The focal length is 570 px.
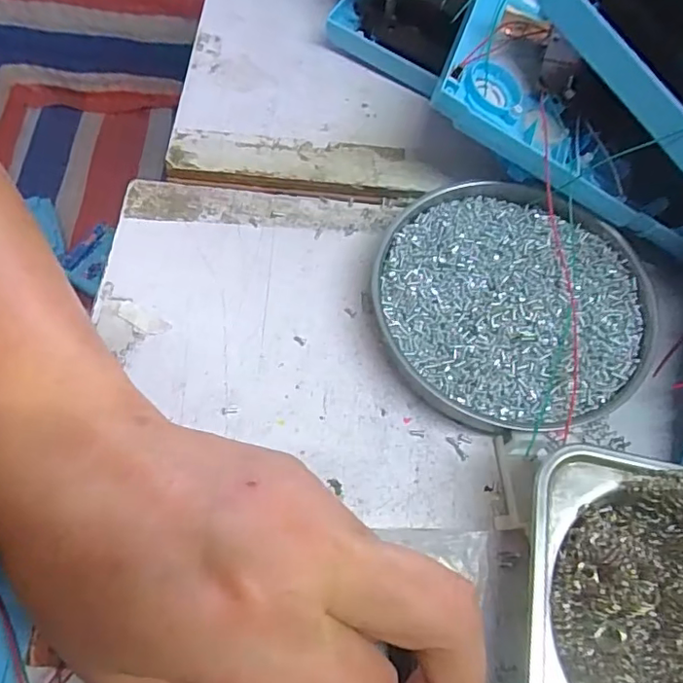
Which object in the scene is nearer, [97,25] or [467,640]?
[467,640]

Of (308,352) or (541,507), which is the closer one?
(541,507)

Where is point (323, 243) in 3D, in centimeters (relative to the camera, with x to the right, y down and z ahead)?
(-1.0, -5.4, 31.2)

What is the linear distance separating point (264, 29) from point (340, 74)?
63mm

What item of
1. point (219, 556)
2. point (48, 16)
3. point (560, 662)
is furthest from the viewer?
point (48, 16)

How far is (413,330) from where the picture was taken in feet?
0.93

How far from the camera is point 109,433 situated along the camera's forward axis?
0.17 metres

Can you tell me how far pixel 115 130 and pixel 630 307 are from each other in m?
1.21

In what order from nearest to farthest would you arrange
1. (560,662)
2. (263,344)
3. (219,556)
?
1. (219,556)
2. (560,662)
3. (263,344)

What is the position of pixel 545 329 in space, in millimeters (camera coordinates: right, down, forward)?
(101, -6, 282)

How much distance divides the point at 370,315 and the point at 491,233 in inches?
3.16

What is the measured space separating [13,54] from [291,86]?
1.07m

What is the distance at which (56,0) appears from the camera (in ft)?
3.33

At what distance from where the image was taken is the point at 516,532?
252 mm

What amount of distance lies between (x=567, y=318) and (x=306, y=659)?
212mm

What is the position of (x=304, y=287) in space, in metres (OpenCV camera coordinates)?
(-0.020, -0.028, 0.300)

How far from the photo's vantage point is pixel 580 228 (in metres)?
0.30

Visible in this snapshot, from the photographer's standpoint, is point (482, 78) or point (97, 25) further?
point (97, 25)

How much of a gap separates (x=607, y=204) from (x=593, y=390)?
9.9cm

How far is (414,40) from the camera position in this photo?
1.093 ft

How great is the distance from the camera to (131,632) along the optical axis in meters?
0.13

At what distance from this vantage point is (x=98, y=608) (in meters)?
0.13

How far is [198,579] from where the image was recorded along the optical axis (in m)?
0.13
